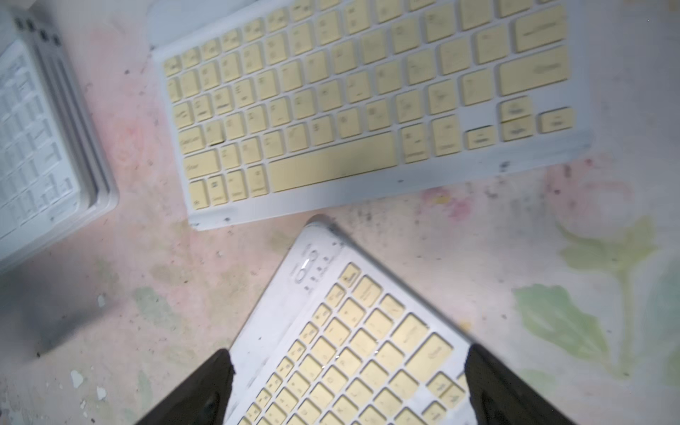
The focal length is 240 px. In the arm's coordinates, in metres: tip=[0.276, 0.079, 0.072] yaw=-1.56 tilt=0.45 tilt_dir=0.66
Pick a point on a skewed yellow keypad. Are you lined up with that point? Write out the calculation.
Skewed yellow keypad: pixel (360, 331)
Spot straight below the gripper: (371, 292)
Error right in the image ≈ -0.007 m
Error up in the image ≈ -0.027 m
Image right, in the arm's axes = (cos(yaw), sin(yaw)) = (cos(-1.56), sin(-1.56)) = (0.011, -1.000)
Image up, in the arm's axes = (-sin(yaw), cos(yaw)) = (1.000, 0.011)
Move = error right * image right + error up * image up = -0.007 * (0.011, -1.000) + (-0.027) * (1.000, 0.011) = (-0.027, 0.007) m
New position = tip + move = (0.276, 0.079) + (-0.027, 0.007) = (0.249, 0.086) m
Distance to move = sqrt((-0.027)^2 + 0.007^2) = 0.028 m
Lined up (within 0.02 m)? 0.028 >= 0.02, so no
